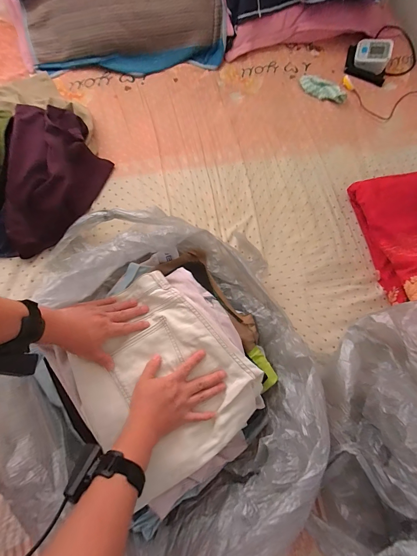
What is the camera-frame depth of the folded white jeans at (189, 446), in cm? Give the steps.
Edges: (120, 294), (218, 454)
Actual size across the line of sight: about 36.3 cm
Size in the image = sqrt((218 - 120)^2 + (454 - 294)^2) = 188 px
Focal length: about 280 px
Distance from the camera = focal length * actual size / size in the image = 280 * 36.3 / 188 = 54.1 cm
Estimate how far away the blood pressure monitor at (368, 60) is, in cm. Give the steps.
Edges: (390, 39), (377, 86)
Actual size across the line of sight: about 18.1 cm
Size in the image = sqrt((390 - 377)^2 + (86 - 39)^2) = 49 px
Distance from the camera = focal length * actual size / size in the image = 280 * 18.1 / 49 = 103.4 cm
